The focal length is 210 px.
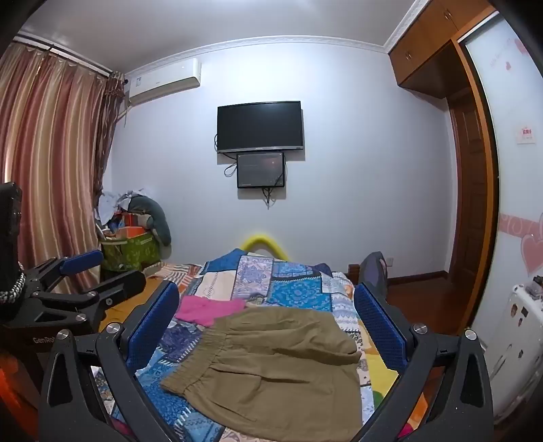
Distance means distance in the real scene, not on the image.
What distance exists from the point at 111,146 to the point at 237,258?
206.5 cm

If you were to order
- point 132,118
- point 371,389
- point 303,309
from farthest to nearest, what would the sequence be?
point 132,118 > point 303,309 > point 371,389

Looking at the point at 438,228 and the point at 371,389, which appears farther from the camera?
the point at 438,228

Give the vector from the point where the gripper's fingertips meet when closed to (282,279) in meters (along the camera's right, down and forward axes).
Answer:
(0.076, 0.204, 0.791)

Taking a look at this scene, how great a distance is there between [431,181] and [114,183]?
3353 mm

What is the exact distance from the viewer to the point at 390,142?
1.558 m

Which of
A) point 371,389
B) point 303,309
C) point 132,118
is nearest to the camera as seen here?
point 371,389

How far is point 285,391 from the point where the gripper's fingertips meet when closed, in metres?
0.314

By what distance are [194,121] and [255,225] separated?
112.7 centimetres

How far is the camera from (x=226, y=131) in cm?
162.0

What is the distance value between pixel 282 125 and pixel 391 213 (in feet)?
4.050

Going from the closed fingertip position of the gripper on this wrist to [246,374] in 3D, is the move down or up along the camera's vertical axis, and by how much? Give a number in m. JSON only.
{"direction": "down", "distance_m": 0.245}

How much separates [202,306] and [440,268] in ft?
7.953

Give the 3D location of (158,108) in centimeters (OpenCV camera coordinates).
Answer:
(-109.3, -119.3, 170.1)

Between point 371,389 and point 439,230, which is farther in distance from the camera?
point 439,230

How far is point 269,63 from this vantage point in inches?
60.20

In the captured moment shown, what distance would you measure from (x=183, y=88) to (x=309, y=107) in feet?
4.091

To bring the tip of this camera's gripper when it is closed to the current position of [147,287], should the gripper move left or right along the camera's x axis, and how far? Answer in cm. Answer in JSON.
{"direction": "left", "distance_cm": 60.6}

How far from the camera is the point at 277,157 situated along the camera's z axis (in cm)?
161.9

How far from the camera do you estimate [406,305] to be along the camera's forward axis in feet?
4.514

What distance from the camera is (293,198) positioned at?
1.730 m

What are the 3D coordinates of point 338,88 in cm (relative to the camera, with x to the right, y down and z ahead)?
(67.0, -124.0, 151.8)

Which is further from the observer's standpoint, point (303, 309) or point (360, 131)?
point (360, 131)

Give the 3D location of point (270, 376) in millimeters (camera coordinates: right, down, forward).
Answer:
(11, 286, 323)

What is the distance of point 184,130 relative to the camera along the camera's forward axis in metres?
1.715

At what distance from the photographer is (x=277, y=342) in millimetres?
427

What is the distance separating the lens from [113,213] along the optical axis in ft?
5.312
